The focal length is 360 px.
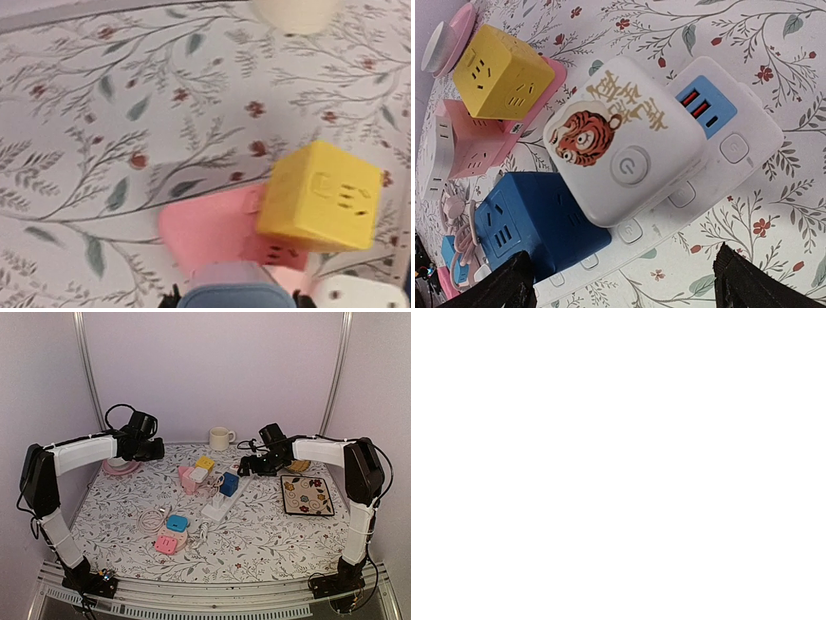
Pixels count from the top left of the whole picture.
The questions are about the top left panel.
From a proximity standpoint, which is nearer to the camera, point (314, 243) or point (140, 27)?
point (314, 243)

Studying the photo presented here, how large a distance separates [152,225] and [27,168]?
4.99 inches

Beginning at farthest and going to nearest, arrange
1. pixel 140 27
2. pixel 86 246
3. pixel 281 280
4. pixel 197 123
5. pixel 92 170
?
pixel 140 27, pixel 197 123, pixel 92 170, pixel 86 246, pixel 281 280

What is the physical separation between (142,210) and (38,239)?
95 millimetres

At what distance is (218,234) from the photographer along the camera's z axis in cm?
24.8

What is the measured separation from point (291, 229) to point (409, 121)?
0.737ft

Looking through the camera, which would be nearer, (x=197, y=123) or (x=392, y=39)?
(x=197, y=123)

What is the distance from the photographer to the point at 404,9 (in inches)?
15.73

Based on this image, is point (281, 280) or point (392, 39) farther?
point (392, 39)

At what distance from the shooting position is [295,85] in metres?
0.34

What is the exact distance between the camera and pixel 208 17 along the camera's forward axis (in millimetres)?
369

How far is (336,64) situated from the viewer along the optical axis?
35.7 centimetres

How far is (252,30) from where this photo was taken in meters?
0.37

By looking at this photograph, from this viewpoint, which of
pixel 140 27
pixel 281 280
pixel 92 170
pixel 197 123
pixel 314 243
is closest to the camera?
pixel 281 280

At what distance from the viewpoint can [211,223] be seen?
24.9cm

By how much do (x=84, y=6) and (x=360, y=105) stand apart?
1.049ft

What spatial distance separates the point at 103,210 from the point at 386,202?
25.4cm

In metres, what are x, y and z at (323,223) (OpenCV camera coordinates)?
(0.070, 0.042, 0.204)

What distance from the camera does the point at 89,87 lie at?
1.087 ft

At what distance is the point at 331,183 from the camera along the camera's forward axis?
0.21 metres

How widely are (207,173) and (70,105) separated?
0.14 m

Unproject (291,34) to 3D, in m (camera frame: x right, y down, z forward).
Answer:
(0.093, -0.130, 0.368)

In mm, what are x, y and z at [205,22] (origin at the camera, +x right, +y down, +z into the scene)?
(-1, -139, 366)
